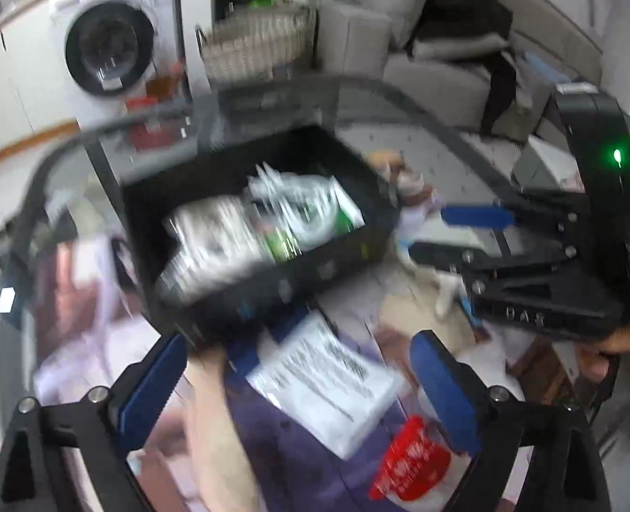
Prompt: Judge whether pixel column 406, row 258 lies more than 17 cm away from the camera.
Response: yes

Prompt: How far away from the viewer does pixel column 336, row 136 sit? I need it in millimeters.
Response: about 223 mm

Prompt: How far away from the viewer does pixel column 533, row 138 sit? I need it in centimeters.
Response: about 72.2 cm

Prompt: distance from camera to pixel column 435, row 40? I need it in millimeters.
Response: about 954 mm

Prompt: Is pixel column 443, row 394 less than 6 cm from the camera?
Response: no

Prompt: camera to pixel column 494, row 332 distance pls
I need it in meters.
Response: about 0.214 m

